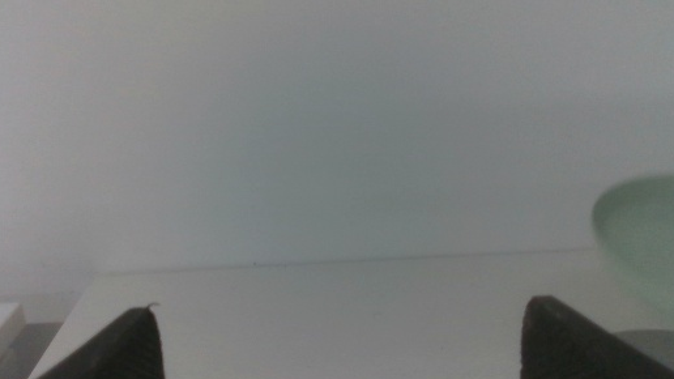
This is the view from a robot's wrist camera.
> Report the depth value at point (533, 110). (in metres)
0.624 m
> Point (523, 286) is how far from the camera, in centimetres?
60.2 cm
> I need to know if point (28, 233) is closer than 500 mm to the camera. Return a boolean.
False
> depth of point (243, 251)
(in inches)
25.6 in
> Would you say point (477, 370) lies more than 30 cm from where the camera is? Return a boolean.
True
